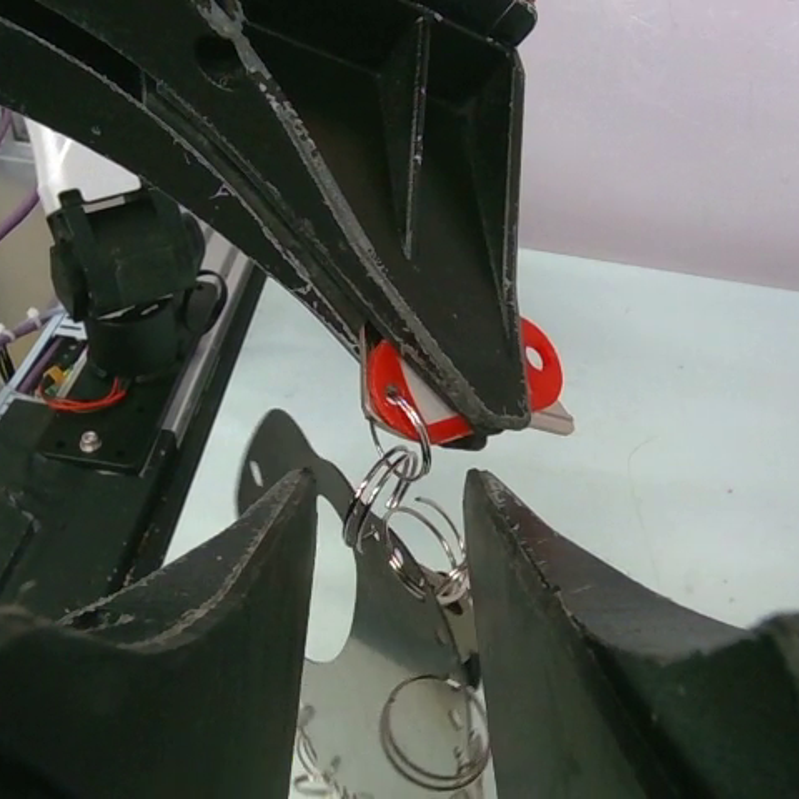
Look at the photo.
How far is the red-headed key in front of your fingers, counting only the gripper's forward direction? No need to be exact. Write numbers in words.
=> eight millimetres
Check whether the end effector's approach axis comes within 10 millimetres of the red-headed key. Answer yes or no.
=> no
